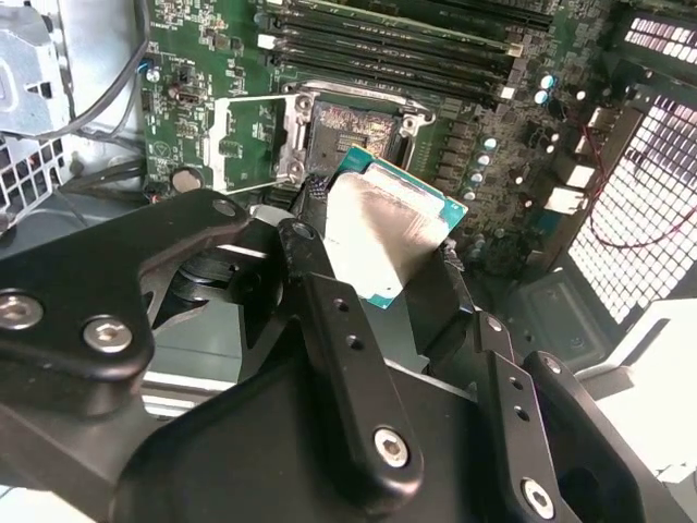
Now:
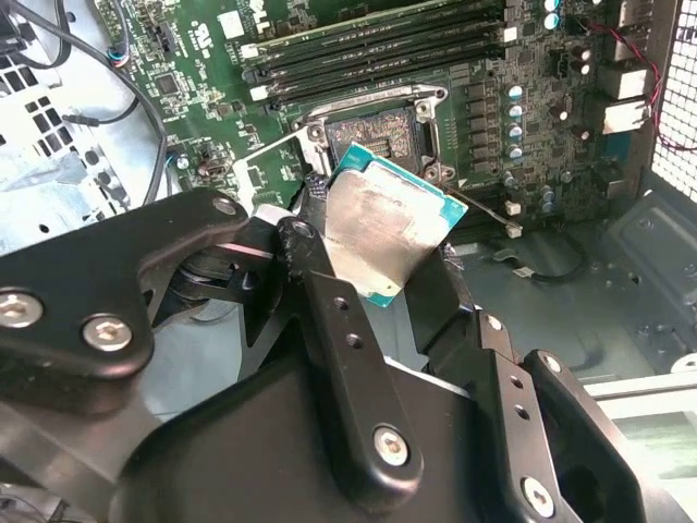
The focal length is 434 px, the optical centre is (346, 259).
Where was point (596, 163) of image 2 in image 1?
[526, 231]
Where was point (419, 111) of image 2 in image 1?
[405, 125]
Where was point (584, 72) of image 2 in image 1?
[548, 151]
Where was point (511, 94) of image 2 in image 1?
[486, 144]
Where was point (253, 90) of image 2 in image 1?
[261, 36]
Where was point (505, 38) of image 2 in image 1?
[502, 94]
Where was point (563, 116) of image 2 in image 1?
[518, 180]
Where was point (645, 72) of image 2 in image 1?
[593, 171]
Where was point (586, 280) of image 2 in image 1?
hidden
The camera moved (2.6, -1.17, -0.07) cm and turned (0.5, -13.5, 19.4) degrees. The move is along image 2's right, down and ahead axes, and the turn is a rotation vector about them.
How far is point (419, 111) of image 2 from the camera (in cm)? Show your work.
Match in image 1: (405, 125)
Lens distortion: small
With the camera's turn undone = (405, 125) rotated by (-0.5, 13.5, -19.4) degrees = (461, 92)
Shift in x = 461 - 419 = 42 px
Pixels from centre = 461 - 346 = 115 px
Depth = (focal length * move right - pixels from centre * move ahead) / shift = (434 * 2.6 - 115 * (-0.07)) / 42 = (1128.4 - (-8.05)) / 42 = 1136.45 / 42 = 27.1 cm
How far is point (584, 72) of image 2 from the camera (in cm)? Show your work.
Match in image 1: (548, 151)
Lens distortion: small
With the camera's turn undone = (548, 151) rotated by (-0.5, 13.5, -19.4) degrees = (630, 52)
Shift in x = 630 - 584 = 46 px
Pixels from centre = 630 - 346 = 284 px
Depth = (focal length * move right - pixels from centre * move ahead) / shift = (434 * 2.6 - 284 * (-0.07)) / 46 = (1128.4 - (-19.88)) / 46 = 1148.28 / 46 = 25.0 cm
